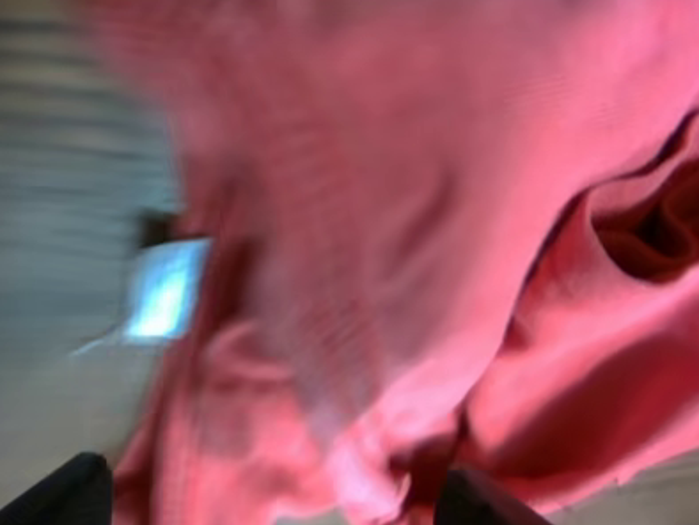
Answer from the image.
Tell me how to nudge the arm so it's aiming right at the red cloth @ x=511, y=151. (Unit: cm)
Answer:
Shift it 3.4 centimeters right and 5.3 centimeters up.
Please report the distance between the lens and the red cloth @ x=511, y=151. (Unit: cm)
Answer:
8.2 centimeters from the camera.
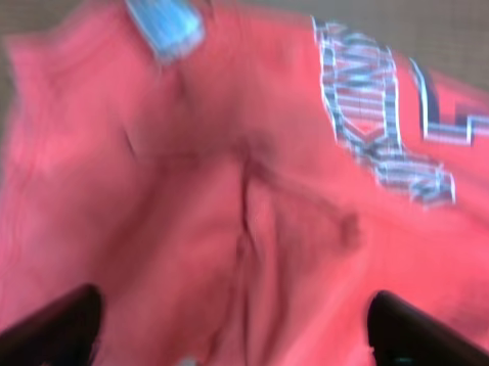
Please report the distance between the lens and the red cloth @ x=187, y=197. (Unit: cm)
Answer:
19.8 centimeters from the camera.
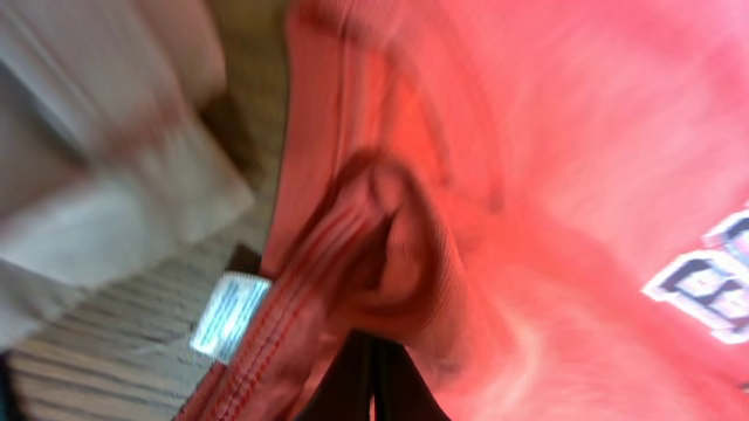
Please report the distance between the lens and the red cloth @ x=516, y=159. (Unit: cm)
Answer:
11.6 centimeters from the camera.
